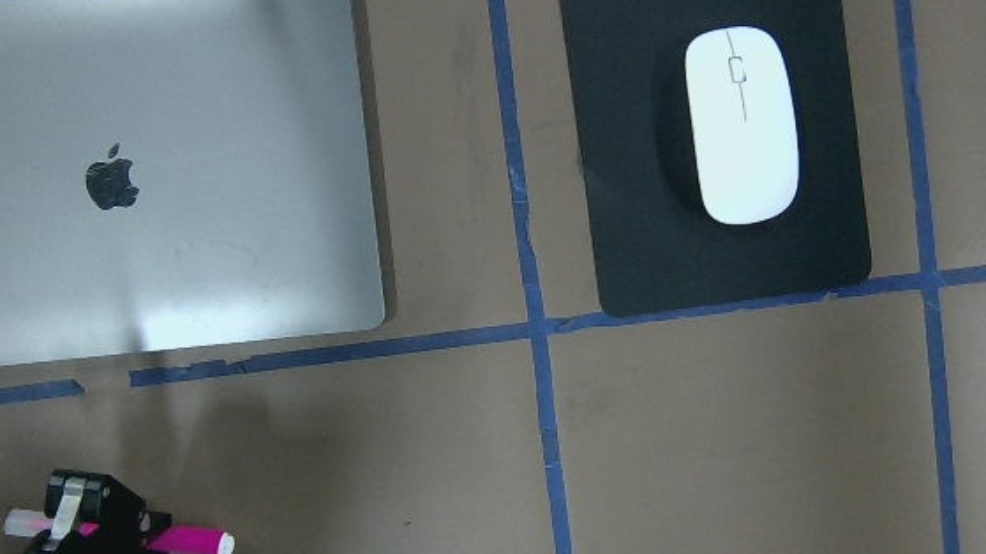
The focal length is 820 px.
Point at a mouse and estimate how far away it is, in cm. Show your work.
Pixel: (739, 94)
Endpoints: (731, 27), (755, 223)
Apparent size = √((755 − 731)² + (223 − 27)²) = 197 px
Real size ≈ 11.3 cm
Depth = focal length × real size / apparent size = 820 × 11.3 / 197 = 47.0 cm
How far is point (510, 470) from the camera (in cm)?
50.5
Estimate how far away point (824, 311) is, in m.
0.498
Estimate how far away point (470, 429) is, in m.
0.504
